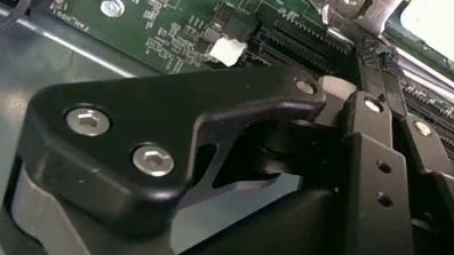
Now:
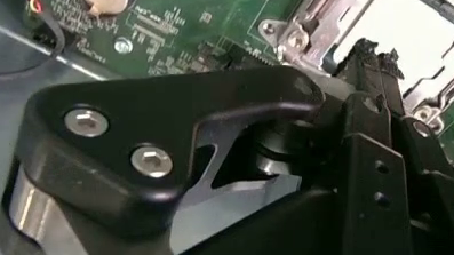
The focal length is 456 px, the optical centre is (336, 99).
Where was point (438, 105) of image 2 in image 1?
out of view
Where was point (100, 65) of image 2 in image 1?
[81, 35]
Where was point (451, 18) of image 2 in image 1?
out of view
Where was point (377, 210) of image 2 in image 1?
on the gripper
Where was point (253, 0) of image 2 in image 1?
out of view
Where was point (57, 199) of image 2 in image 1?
on the gripper
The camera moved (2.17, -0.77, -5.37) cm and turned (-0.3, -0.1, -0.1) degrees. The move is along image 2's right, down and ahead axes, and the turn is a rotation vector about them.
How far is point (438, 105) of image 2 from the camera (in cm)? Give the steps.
Match in image 1: out of view, so can't triangulate
Depth ~ 21.4 cm
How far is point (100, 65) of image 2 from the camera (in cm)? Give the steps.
Match in image 1: (81, 35)
Lens distortion: small
With the camera's turn undone = (81, 35) rotated by (0.3, 0.1, 0.1) degrees = (82, 32)
Parallax in y = 32 - 65 = -33 px
Pixels from centre = 32 - 99 = -67 px
Depth = (focal length * move down - pixels from centre * move ahead) / parallax = (456 * (-0.77) - (-67) * (-5.37)) / (-33) = (-351.12 - 359.79) / (-33) = -710.91 / (-33) = 21.5 cm
